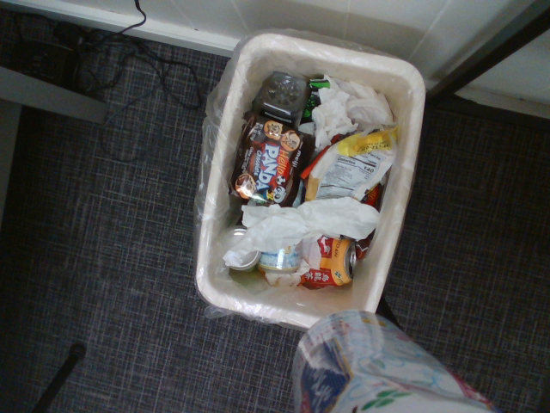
<question>Guess how far the bin at (x=404, y=181) is from the lens.</question>
<answer>61.6 centimetres</answer>
<question>How much further away from here is the spot at pixel (x=143, y=23) than the can at (x=336, y=261)?</question>
<answer>21.0 centimetres</answer>
<question>distance camera the spot at pixel (x=479, y=354)</question>
<answer>100.9 centimetres</answer>
